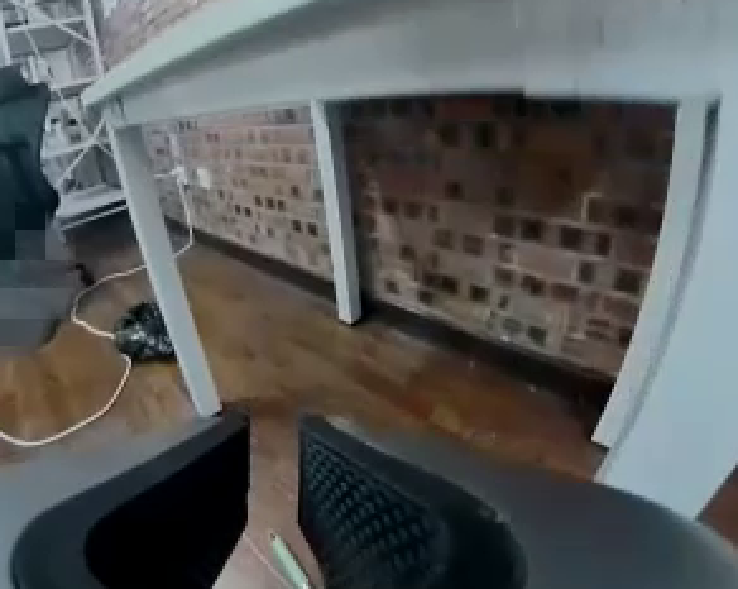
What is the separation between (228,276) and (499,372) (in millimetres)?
1071

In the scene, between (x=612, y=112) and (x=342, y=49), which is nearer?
(x=342, y=49)

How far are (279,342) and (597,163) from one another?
2.977 feet

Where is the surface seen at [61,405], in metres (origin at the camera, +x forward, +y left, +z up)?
(0.835, 0.820, -0.347)

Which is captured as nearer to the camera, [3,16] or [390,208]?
[390,208]

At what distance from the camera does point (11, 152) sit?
0.933 meters

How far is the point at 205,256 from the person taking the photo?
167.1 cm

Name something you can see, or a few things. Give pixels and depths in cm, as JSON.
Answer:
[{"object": "broom", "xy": [289, 575], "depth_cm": 56.7}]

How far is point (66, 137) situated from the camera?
1.829m

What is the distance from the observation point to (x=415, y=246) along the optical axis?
3.201 feet

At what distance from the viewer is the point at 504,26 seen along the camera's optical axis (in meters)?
0.127

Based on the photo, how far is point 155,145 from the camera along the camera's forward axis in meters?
1.740

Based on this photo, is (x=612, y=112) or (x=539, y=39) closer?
(x=539, y=39)

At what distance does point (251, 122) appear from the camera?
1156 mm

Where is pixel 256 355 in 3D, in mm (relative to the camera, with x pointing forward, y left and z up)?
(1065, 315, -180)

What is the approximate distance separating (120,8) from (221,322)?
1.808 m

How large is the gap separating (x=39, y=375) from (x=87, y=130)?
75.81 inches

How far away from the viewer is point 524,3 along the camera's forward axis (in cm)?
11.8
